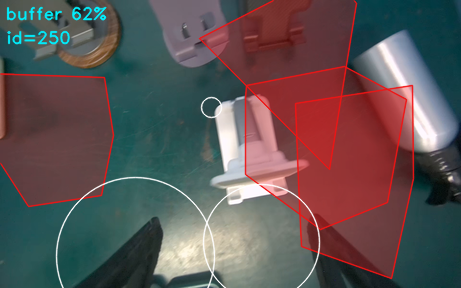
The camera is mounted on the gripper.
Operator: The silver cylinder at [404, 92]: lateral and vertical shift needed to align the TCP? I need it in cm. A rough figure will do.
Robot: For a straight-on approach to the silver cylinder at [404, 92], shift the end effector 17 cm right and 5 cm up.
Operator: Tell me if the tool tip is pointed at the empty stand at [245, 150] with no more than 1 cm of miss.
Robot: No.
